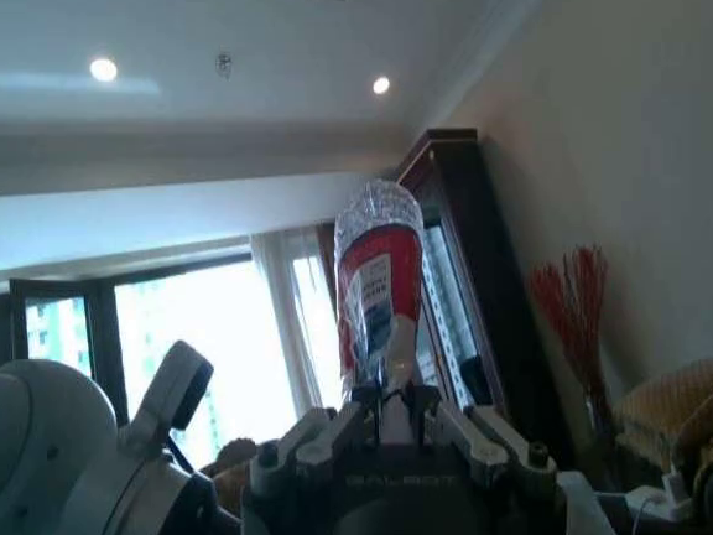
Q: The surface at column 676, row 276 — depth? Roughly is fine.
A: approx. 174 cm
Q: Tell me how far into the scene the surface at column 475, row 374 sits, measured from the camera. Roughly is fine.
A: approx. 237 cm
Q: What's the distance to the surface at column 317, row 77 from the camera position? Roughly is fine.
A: approx. 252 cm
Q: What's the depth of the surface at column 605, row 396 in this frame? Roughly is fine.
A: approx. 198 cm
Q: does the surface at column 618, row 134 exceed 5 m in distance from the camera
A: no
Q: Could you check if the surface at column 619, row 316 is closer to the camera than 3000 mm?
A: yes
